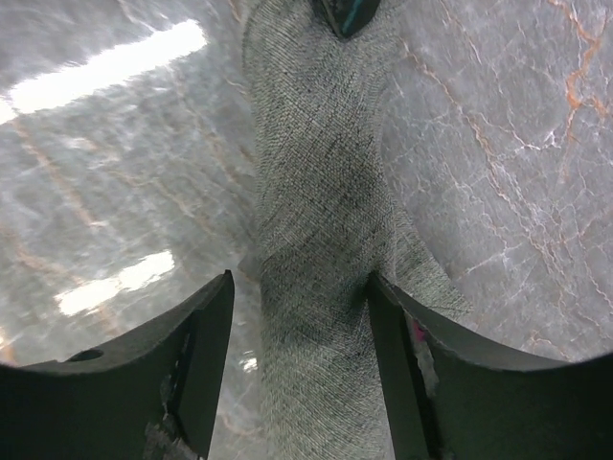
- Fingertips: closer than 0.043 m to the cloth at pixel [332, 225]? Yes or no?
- Yes.
